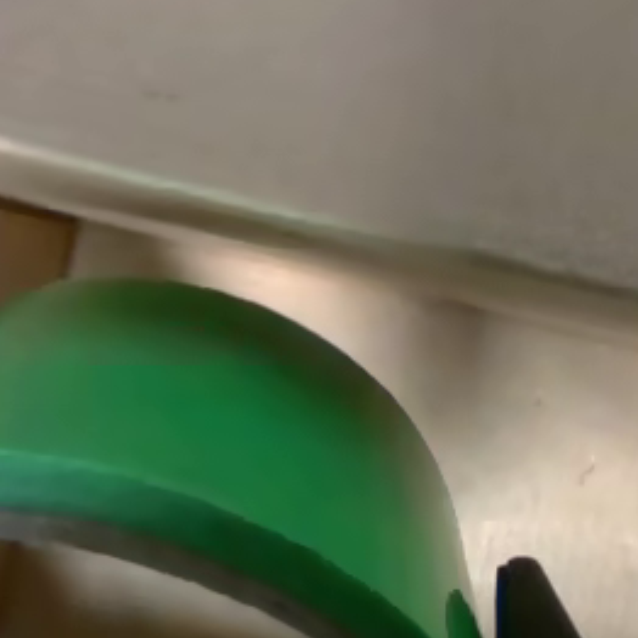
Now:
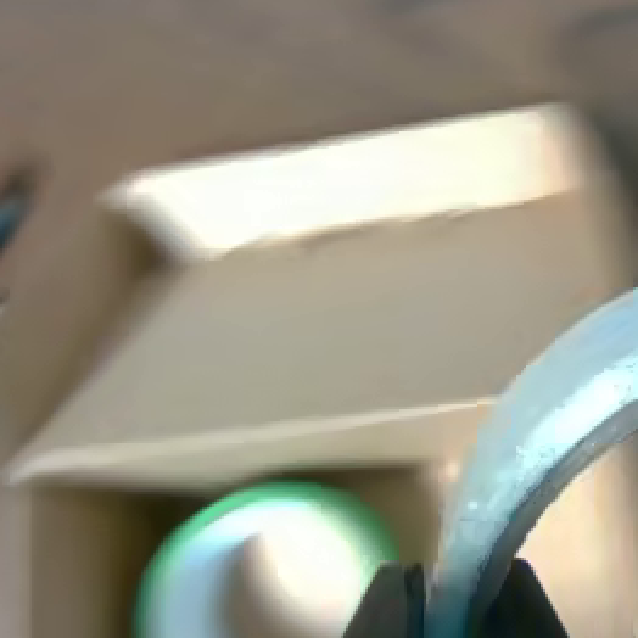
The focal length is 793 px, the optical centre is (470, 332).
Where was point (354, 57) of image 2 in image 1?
out of view
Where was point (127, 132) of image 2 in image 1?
out of view
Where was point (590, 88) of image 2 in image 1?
out of view
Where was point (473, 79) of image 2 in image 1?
out of view
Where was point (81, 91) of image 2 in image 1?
out of view
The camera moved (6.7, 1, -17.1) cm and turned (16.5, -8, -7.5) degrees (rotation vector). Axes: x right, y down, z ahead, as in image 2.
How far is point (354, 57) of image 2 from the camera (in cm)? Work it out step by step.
In image 1: out of view, so can't triangulate
Depth ≈ 38.2 cm
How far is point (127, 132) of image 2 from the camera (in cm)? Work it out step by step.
In image 1: out of view, so can't triangulate
Depth ≈ 38.3 cm
